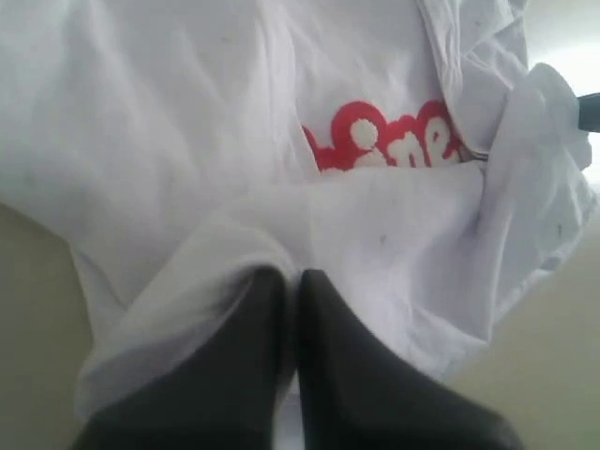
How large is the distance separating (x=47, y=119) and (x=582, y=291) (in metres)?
0.470

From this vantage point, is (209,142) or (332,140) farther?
(332,140)

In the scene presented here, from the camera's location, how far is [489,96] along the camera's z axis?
0.346 m

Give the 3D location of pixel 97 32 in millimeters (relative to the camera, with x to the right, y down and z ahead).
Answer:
(-77, -66, 180)

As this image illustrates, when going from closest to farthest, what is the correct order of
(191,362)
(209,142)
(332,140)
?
(191,362), (209,142), (332,140)

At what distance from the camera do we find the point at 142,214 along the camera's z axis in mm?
176

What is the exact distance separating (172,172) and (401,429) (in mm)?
152

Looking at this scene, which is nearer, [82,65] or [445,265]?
[82,65]

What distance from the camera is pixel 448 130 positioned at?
0.330m

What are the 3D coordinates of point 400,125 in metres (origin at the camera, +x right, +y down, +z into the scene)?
(0.065, -0.050, 0.293)

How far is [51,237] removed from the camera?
172mm

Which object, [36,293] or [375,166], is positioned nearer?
[36,293]

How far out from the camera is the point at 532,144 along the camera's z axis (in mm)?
325

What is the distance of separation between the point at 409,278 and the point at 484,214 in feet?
0.284

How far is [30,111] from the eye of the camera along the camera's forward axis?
0.520 ft

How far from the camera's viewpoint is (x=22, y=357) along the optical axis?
0.162m

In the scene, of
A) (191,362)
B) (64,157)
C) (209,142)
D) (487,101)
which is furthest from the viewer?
(487,101)

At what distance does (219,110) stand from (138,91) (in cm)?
3.5

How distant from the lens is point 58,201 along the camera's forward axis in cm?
16.4

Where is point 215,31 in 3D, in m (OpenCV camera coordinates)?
(-0.037, -0.077, 0.207)

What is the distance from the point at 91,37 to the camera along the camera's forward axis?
0.177 m

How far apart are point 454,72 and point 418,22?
1.76 inches
